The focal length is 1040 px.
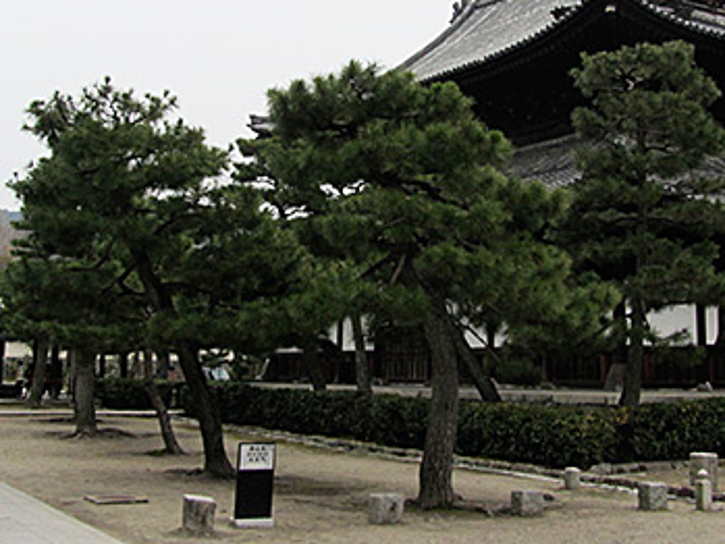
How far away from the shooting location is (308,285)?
13.0 metres

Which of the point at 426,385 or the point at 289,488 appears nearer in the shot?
the point at 289,488

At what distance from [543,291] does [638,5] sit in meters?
8.96

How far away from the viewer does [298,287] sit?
14793 millimetres

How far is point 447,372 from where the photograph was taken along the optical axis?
13.3 meters

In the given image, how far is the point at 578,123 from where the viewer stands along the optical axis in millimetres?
17009

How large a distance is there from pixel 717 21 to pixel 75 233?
49.3 ft

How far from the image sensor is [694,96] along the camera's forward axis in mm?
16785

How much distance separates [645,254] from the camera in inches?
633

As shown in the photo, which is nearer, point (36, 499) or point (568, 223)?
point (36, 499)

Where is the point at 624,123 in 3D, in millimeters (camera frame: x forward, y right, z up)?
(16572, 4242, 2409)

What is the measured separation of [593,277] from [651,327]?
3697 mm

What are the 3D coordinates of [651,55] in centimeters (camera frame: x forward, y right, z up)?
(1671, 474, 357)

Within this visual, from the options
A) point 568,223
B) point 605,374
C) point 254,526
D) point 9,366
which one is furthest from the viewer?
point 9,366

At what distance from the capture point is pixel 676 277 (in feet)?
50.9

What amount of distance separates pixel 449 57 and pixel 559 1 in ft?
11.0

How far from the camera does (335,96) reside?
12.9 metres

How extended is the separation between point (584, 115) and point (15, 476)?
10828mm

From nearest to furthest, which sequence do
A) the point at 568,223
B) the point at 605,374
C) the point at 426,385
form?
1. the point at 568,223
2. the point at 605,374
3. the point at 426,385

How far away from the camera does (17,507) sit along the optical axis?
13.1 meters

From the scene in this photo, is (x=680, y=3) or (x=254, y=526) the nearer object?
(x=254, y=526)

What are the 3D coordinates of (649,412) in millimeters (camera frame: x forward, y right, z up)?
(17169, 4728, -2298)

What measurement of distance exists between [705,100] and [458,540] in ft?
30.2
